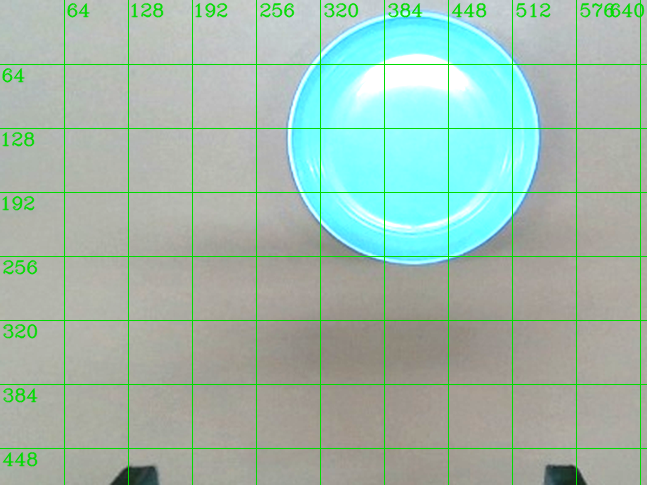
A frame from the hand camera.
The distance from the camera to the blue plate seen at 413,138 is 53 cm.
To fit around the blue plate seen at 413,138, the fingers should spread 20 cm.
